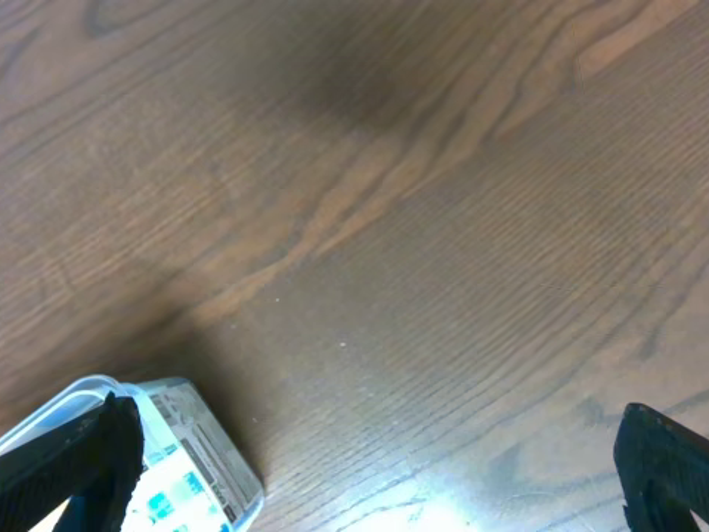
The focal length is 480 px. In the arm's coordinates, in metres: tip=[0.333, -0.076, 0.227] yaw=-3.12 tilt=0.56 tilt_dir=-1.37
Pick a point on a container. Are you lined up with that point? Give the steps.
Container: at (200, 492)
Going straight down, the gripper lands at: (418, 356)
Gap right in the image ≈ -0.124 m
Gap up in the image ≈ -0.075 m
Image right, in the arm's axes = (cos(yaw), sin(yaw)) = (cos(-3.12), sin(-3.12)) = (-1.000, -0.022)
Image up, in the arm's axes = (-sin(yaw), cos(yaw)) = (0.022, -1.000)
Move = gap right × image right + gap up × image up = -0.124 × (-1.000, -0.022) + (-0.075) × (0.022, -1.000) = (0.122, 0.078) m
Goal = tip + move = (0.333, -0.076) + (0.122, 0.078) = (0.455, 0.002) m
Distance to move = √(0.122² + 0.078²) = 0.145 m
Lined up (within 0.02 m)? 0.145 ≥ 0.02, so no
